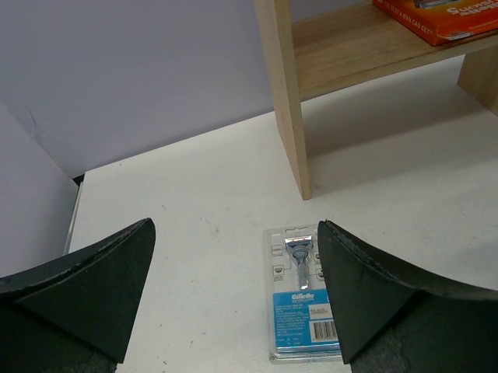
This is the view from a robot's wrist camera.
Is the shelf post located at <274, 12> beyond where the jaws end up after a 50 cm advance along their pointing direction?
no
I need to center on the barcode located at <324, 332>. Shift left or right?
right
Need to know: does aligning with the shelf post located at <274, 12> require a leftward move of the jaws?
no
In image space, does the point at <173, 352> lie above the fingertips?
no
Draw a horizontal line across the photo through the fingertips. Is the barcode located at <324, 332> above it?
no
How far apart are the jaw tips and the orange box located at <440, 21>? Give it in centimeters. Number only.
37.6
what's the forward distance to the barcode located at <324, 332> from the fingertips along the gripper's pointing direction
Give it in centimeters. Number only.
1.9
